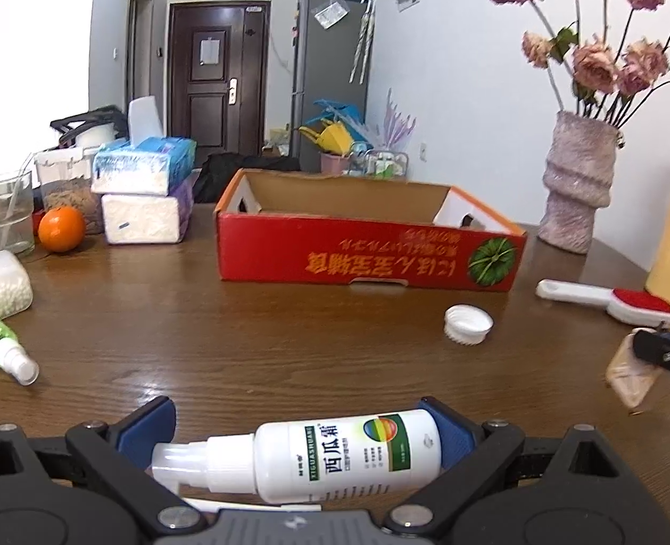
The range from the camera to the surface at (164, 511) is 2.2 inches.
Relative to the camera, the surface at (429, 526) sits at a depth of 2.2 inches.
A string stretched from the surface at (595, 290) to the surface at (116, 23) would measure 133.9 inches.
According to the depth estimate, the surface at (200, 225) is 20.9 inches from the camera.
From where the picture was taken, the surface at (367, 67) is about 110.0 inches away.
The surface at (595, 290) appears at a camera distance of 16.6 inches.
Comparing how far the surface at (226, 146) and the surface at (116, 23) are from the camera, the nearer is the surface at (116, 23).
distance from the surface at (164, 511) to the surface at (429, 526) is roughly 1.8 inches
